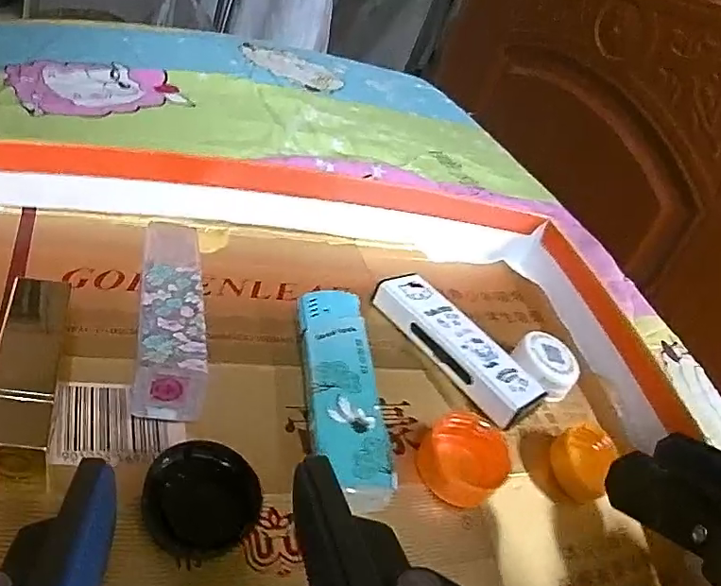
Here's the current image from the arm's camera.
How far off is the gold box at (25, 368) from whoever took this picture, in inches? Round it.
Approx. 5 inches
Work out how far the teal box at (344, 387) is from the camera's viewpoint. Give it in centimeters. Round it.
Approx. 18 centimeters
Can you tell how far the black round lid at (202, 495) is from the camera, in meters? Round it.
Approx. 0.13 meters
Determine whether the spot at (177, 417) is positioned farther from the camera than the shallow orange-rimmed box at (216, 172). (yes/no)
No
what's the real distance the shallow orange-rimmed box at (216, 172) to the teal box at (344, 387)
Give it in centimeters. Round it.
Approx. 11 centimeters
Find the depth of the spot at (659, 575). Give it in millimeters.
Approx. 188 millimeters
